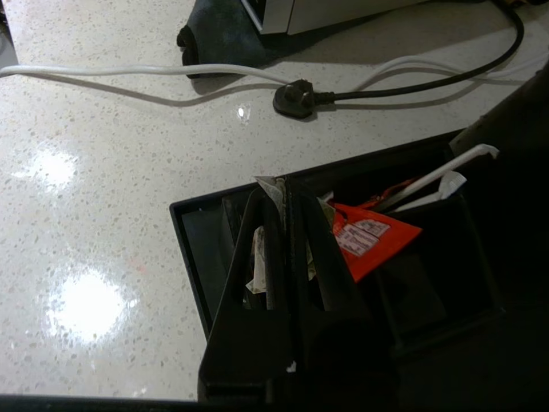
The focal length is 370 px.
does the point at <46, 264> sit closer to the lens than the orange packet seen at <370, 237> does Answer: No
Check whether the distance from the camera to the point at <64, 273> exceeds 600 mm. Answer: No
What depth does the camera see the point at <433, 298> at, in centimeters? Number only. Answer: 30
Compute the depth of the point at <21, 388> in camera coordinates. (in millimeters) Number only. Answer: 234
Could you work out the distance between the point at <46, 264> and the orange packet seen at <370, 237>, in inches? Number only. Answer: 9
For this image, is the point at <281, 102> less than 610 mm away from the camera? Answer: Yes
